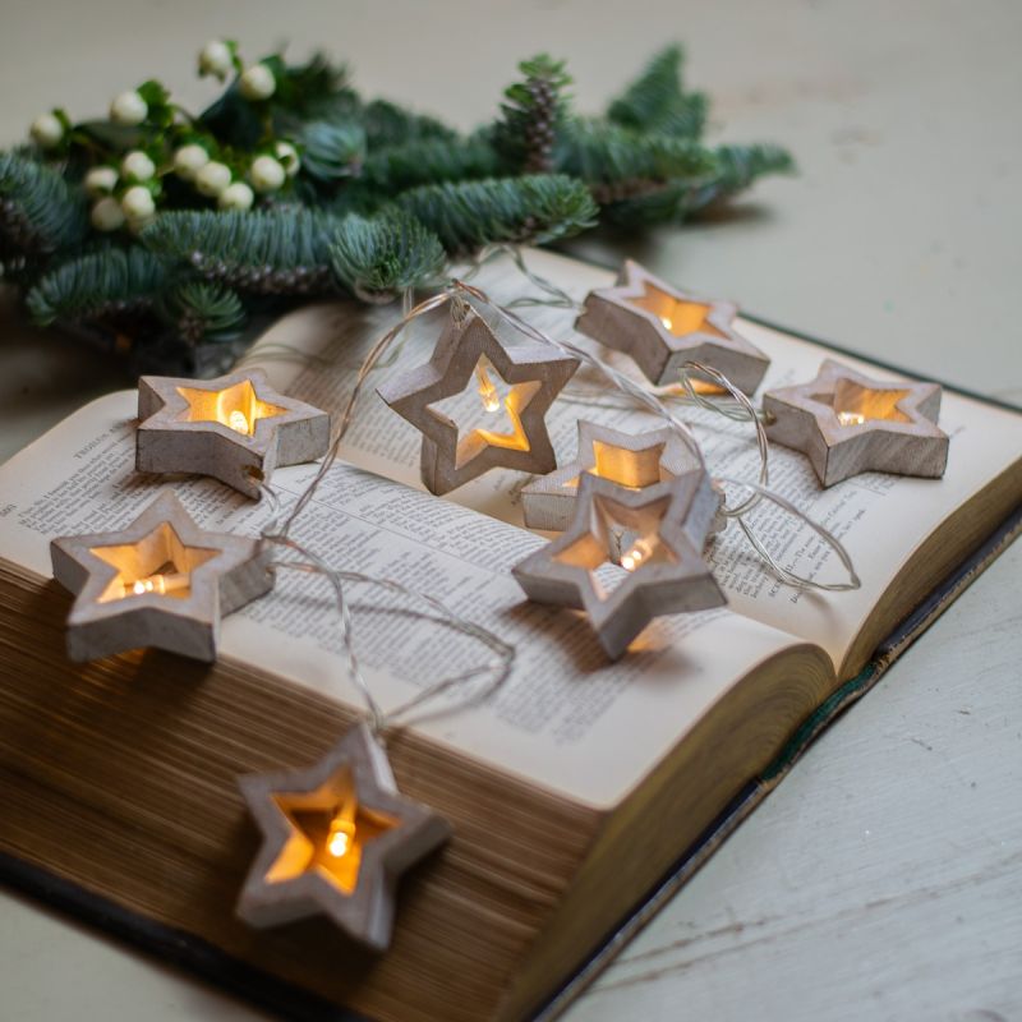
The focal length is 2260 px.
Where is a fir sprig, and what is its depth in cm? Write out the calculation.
Position in the image: (502, 210)
Edges: (405, 210), (597, 210)
Span in pixels = 597 - 405 = 192 px
Real span ≈ 6.5 cm
Depth = focal length · real span / span in pixels = 2260 · 6.5 / 192 = 76.5 cm
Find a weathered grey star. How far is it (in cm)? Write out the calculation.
Position in the image: (335, 842)
Edges: (276, 924), (388, 763)
Span in pixels = √((388 - 276)² + (924 - 763)²) = 196 px
Real span ≈ 5.0 cm
Depth = focal length · real span / span in pixels = 2260 · 5.0 / 196 = 57.7 cm
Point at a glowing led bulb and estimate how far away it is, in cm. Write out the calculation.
Position in the image: (343, 831)
Edges: (335, 857), (350, 799)
Span in pixels = √((350 - 335)² + (857 - 799)²) = 60 px
Real span ≈ 1.6 cm
Depth = focal length · real span / span in pixels = 2260 · 1.6 / 60 = 60.3 cm
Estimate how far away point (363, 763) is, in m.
0.573
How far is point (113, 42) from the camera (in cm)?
101.8
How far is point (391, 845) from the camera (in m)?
0.564
